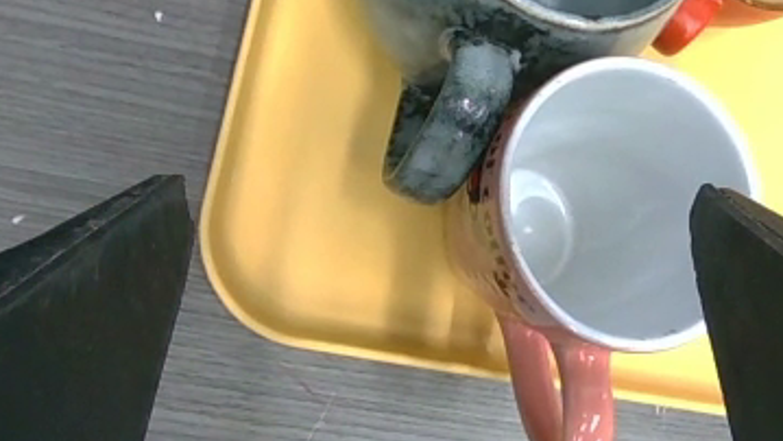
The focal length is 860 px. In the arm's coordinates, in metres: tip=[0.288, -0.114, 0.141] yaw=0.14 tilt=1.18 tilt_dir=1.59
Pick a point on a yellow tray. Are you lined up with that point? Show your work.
Yellow tray: pixel (328, 263)
Spot straight below the gripper: (320, 259)
Offset right in the image ≈ 0.003 m
Offset up in the image ≈ -0.001 m
Image right, in the arm's axes = (cos(yaw), sin(yaw)) = (cos(0.14), sin(0.14)) = (0.990, 0.140)
Image up, in the arm's axes = (-sin(yaw), cos(yaw)) = (-0.140, 0.990)
Move = offset right * image right + offset up * image up = 0.003 * (0.990, 0.140) + (-0.001) * (-0.140, 0.990) = (0.003, -0.001) m
Goal = tip + move = (0.288, -0.114) + (0.003, -0.001) = (0.291, -0.115) m
Length of the move = sqrt(0.003^2 + (-0.001)^2) = 0.003 m
Lined up (within 0.02 m)? 0.003 < 0.02, so yes
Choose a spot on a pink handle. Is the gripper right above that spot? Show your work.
Pink handle: pixel (570, 426)
Spot straight below the gripper: (320, 259)
Offset right in the image ≈ 0.050 m
Offset up in the image ≈ -0.043 m
Image right, in the arm's axes = (cos(yaw), sin(yaw)) = (cos(0.14), sin(0.14)) = (0.990, 0.140)
Image up, in the arm's axes = (-sin(yaw), cos(yaw)) = (-0.140, 0.990)
Move = offset right * image right + offset up * image up = 0.050 * (0.990, 0.140) + (-0.043) * (-0.140, 0.990) = (0.056, -0.036) m
Goal = tip + move = (0.288, -0.114) + (0.056, -0.036) = (0.344, -0.150) m
Length of the move = sqrt(0.056^2 + (-0.036)^2) = 0.067 m
Lined up (within 0.02 m)? 0.067 >= 0.02, so no
